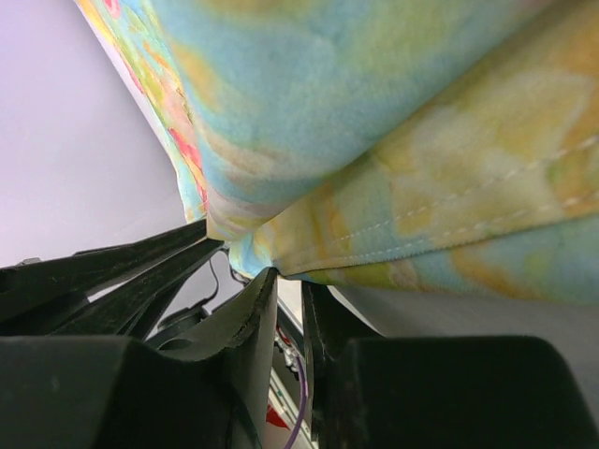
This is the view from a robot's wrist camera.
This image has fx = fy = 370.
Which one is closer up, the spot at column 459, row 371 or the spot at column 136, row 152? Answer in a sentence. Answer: Depth-wise, of the spot at column 459, row 371 and the spot at column 136, row 152, the nearer is the spot at column 459, row 371.
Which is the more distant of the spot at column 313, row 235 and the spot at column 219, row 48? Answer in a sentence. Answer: Between the spot at column 313, row 235 and the spot at column 219, row 48, the greater distance from the camera belongs to the spot at column 313, row 235.
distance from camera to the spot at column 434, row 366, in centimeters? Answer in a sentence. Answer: The camera sees the spot at column 434, row 366 at a depth of 3.2 cm.
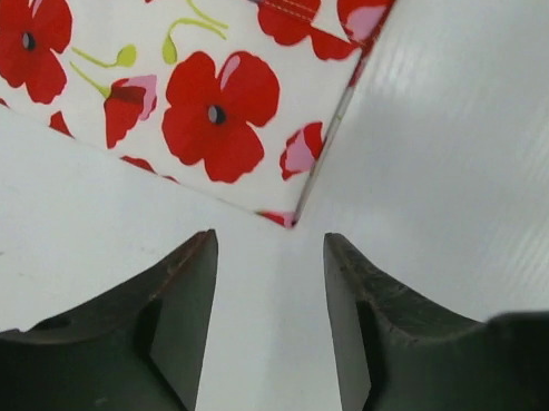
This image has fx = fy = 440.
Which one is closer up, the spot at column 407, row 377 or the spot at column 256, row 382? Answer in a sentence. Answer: Depth-wise, of the spot at column 407, row 377 and the spot at column 256, row 382, the nearer is the spot at column 407, row 377.
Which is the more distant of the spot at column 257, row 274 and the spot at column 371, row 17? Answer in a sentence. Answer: Between the spot at column 257, row 274 and the spot at column 371, row 17, the greater distance from the camera belongs to the spot at column 257, row 274.
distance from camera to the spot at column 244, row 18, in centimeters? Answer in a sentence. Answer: The camera sees the spot at column 244, row 18 at a depth of 19.6 cm.
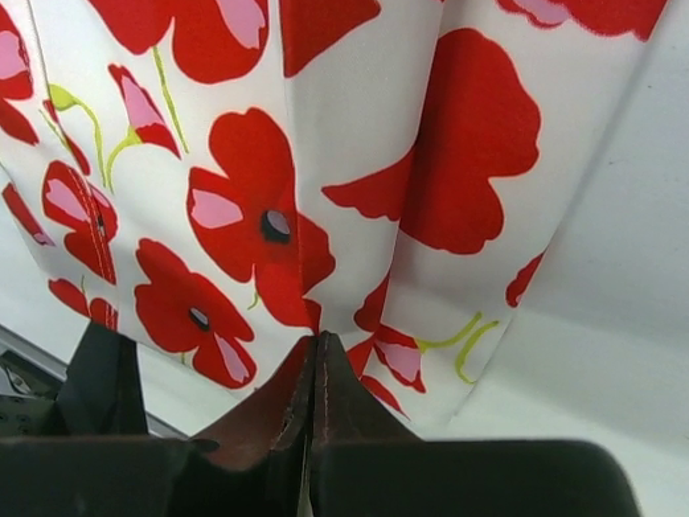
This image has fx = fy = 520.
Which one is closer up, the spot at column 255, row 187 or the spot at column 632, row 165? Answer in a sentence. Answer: Depth-wise, of the spot at column 255, row 187 and the spot at column 632, row 165, the nearer is the spot at column 632, row 165.
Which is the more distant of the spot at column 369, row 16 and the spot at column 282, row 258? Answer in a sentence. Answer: Between the spot at column 369, row 16 and the spot at column 282, row 258, the greater distance from the camera belongs to the spot at column 282, row 258.
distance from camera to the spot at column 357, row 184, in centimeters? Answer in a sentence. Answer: The camera sees the spot at column 357, row 184 at a depth of 11.4 cm.
